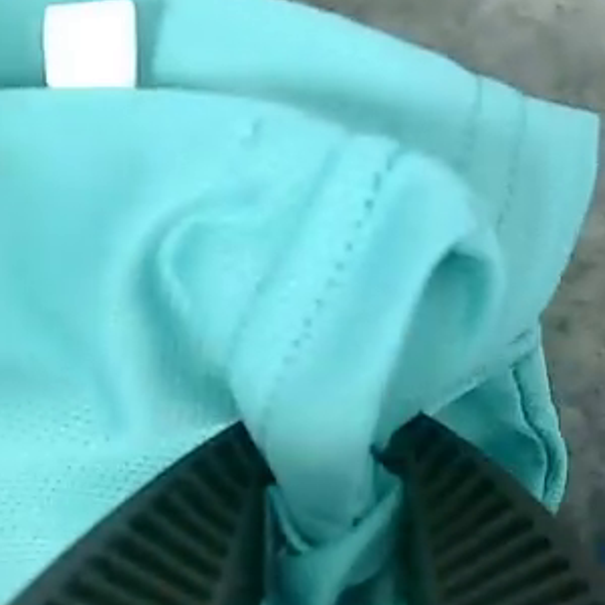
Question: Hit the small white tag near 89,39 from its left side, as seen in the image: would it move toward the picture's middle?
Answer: yes

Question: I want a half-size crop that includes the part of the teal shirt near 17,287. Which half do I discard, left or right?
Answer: right

